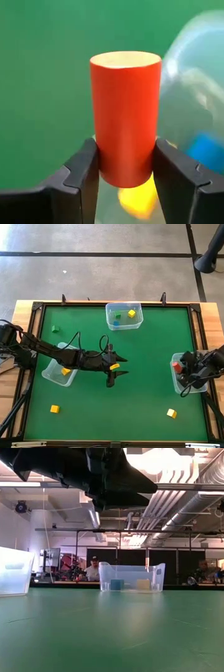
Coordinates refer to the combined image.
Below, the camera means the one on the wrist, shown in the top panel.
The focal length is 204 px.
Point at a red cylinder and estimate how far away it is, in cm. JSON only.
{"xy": [124, 118], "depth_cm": 8.7}
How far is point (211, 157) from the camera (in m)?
0.170
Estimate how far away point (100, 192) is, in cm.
21.5
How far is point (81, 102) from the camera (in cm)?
22.1
